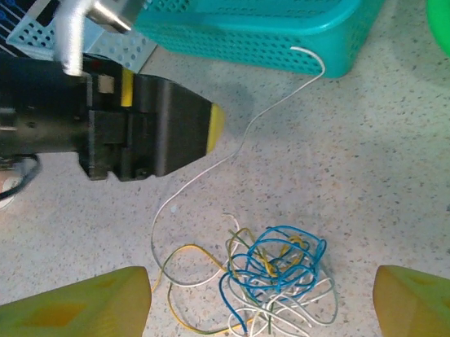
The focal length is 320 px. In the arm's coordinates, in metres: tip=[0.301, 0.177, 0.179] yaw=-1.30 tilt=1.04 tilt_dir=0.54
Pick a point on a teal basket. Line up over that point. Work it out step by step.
Teal basket: pixel (203, 19)
Where the gripper would land: (358, 319)
Error right in the picture ≈ -0.076 m
Error up in the picture ≈ 0.233 m
Picture right, in the arm's axes = (cos(yaw), sin(yaw)) = (cos(-1.30), sin(-1.30)) = (0.267, -0.964)
Picture up, in the arm's axes = (-sin(yaw), cos(yaw)) = (0.964, 0.267)
Move = error right × picture right + error up × picture up = -0.076 × (0.267, -0.964) + 0.233 × (0.964, 0.267) = (0.204, 0.135) m
Target = tip + move = (0.301, 0.177) + (0.204, 0.135) = (0.505, 0.312) m
Distance to move = √(0.204² + 0.135²) = 0.245 m
Lined up before moving (within 0.02 m)? 0.245 ≥ 0.02, so no
